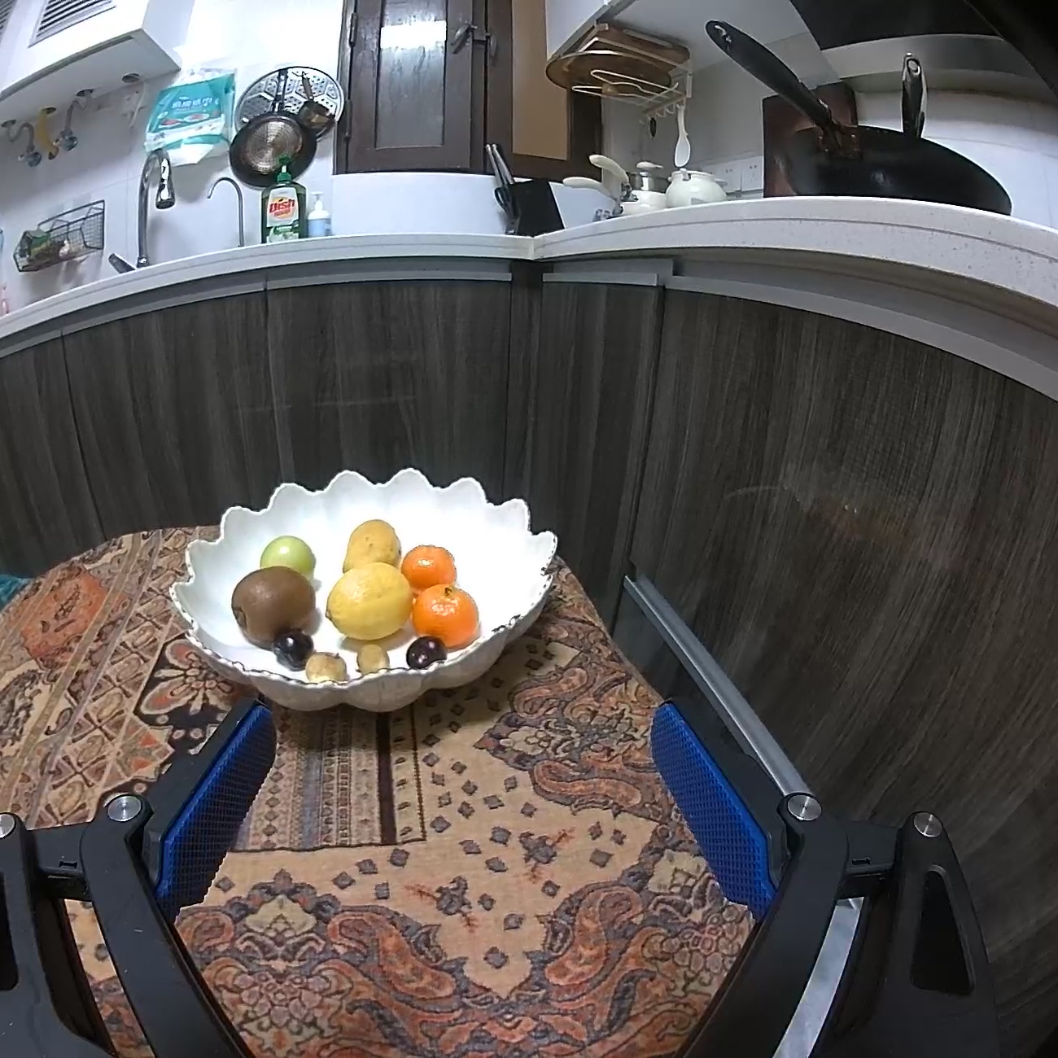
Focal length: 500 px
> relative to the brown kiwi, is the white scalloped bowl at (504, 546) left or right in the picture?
right
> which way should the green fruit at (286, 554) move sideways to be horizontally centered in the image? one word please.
right
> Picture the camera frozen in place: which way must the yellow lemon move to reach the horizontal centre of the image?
right
